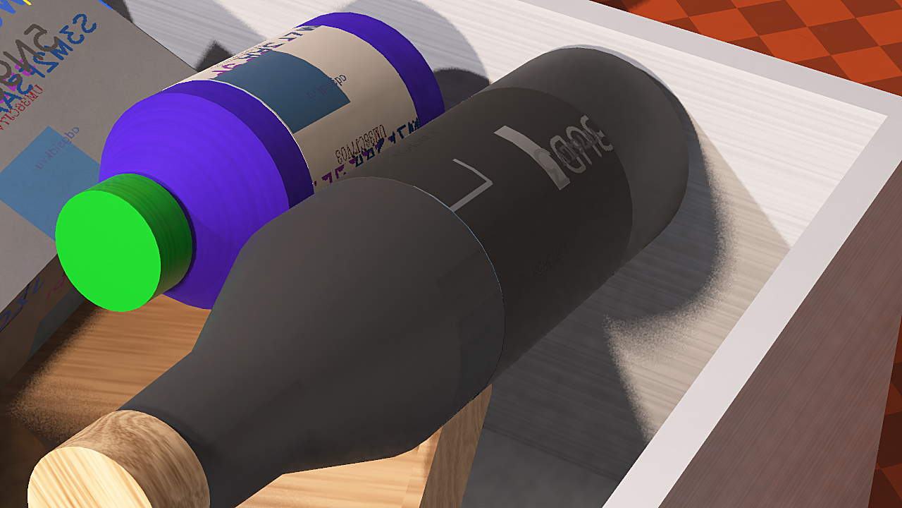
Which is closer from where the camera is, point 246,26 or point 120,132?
point 120,132

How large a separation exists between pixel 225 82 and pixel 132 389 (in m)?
0.119

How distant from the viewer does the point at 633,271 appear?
62.5 centimetres

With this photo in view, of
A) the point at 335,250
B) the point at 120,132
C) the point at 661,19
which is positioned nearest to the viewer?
the point at 335,250

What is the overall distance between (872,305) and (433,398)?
0.487 feet

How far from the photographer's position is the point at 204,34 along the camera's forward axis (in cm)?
66.3

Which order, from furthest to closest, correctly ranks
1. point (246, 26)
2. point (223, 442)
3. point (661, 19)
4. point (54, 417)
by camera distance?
point (661, 19), point (246, 26), point (54, 417), point (223, 442)

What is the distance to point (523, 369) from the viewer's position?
26.51 inches

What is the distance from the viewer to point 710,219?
59.9cm

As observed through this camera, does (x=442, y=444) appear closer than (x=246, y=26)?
Yes

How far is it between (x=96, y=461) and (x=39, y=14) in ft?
0.756

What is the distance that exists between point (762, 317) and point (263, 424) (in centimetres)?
12.6

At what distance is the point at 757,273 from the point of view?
60.1 centimetres

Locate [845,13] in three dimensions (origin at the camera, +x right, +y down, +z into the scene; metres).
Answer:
(0.165, -0.100, 0.896)

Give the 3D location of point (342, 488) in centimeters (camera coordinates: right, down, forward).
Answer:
(-2.9, 6.3, 57.6)

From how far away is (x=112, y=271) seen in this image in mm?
503

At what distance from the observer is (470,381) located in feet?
1.560

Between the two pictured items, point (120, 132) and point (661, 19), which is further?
point (661, 19)

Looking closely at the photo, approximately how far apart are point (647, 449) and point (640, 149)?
12.0cm

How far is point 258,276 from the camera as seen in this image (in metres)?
0.456

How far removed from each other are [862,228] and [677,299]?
10.9 centimetres

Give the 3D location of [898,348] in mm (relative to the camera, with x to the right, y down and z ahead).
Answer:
(153, 32, 734)

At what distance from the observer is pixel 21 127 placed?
0.576 meters
